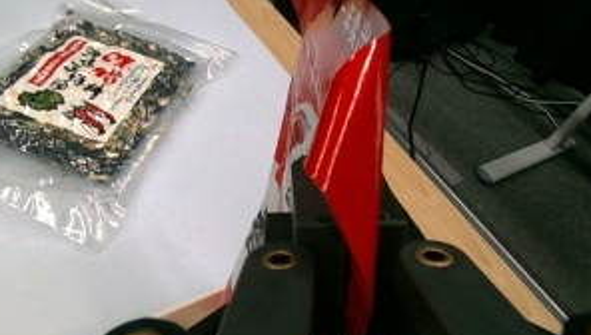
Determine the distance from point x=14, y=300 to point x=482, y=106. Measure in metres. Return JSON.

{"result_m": 1.73}

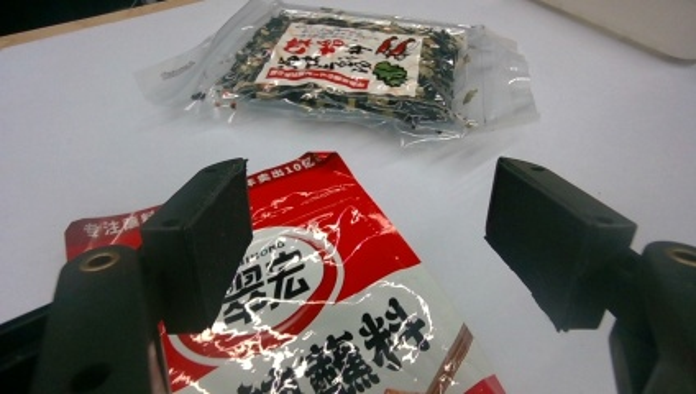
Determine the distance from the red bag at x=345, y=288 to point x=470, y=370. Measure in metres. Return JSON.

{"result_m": 0.06}

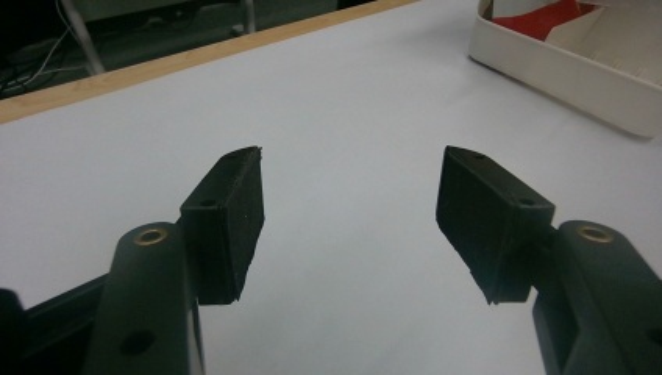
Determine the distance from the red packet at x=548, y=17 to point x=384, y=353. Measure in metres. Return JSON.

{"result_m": 0.39}

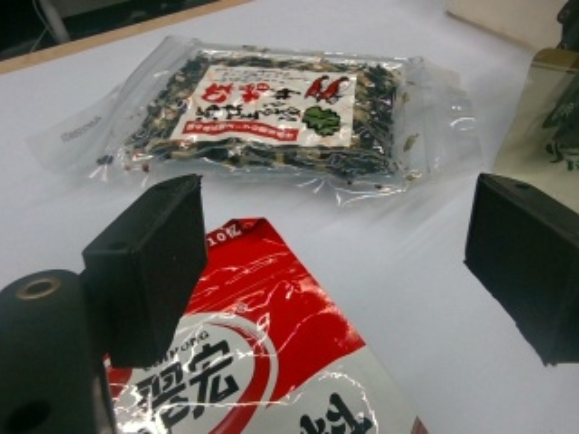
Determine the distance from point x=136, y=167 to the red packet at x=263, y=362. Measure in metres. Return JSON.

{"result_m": 0.15}

